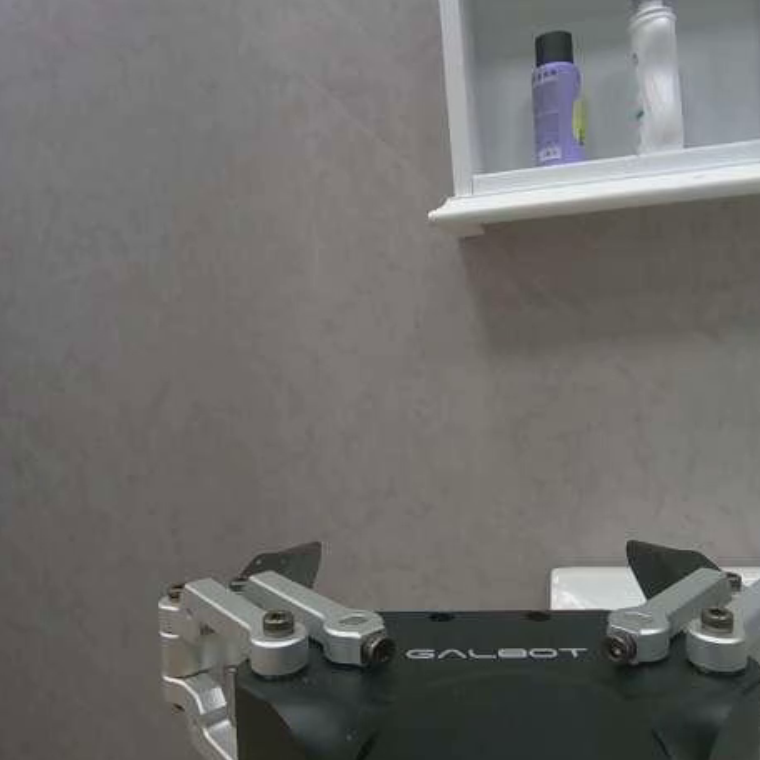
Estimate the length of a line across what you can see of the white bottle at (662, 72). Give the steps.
Real size: about 3.4 cm
Edges: (636, 74), (678, 71)
Size in the image = sqrt((678 - 636)^2 + (74 - 71)^2) = 42 px
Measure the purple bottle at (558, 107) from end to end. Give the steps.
Real size: about 11.6 cm
Edges: (555, 32), (561, 162)
Size in the image = sqrt((561 - 555)^2 + (162 - 32)^2) = 130 px
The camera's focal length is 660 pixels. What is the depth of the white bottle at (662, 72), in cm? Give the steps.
Distance from the camera = focal length * real size / size in the image = 660 * 3.4 / 42 = 53.4 cm
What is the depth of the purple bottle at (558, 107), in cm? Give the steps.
Distance from the camera = focal length * real size / size in the image = 660 * 11.6 / 130 = 58.9 cm
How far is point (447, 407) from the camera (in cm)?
72.0
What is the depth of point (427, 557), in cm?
75.4
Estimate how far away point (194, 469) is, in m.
0.798
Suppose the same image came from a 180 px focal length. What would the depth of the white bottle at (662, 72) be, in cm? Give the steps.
Distance from the camera = focal length * real size / size in the image = 180 * 3.4 / 42 = 14.6 cm
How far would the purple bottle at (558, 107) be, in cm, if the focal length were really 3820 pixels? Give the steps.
Distance from the camera = focal length * real size / size in the image = 3820 * 11.6 / 130 = 340.9 cm
